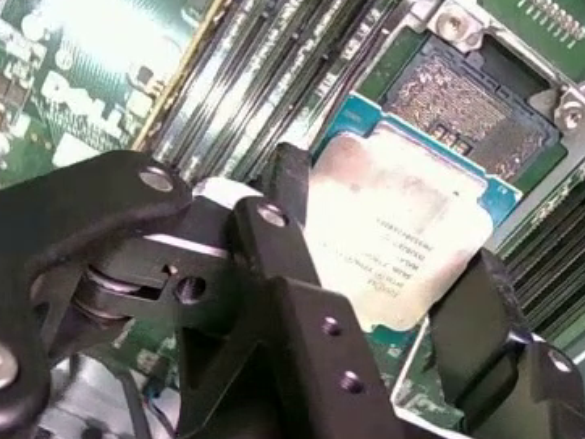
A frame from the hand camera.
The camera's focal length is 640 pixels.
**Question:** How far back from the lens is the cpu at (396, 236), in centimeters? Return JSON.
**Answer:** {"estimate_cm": 14.4}

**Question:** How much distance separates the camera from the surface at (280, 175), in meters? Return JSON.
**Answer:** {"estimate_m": 0.131}

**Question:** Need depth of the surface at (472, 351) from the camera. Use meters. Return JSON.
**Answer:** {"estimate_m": 0.130}

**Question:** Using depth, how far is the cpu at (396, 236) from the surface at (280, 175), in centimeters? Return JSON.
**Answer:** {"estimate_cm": 3.2}

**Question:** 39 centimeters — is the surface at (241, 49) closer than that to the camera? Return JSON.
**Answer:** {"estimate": true}

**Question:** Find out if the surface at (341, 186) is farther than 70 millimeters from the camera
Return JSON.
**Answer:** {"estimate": true}

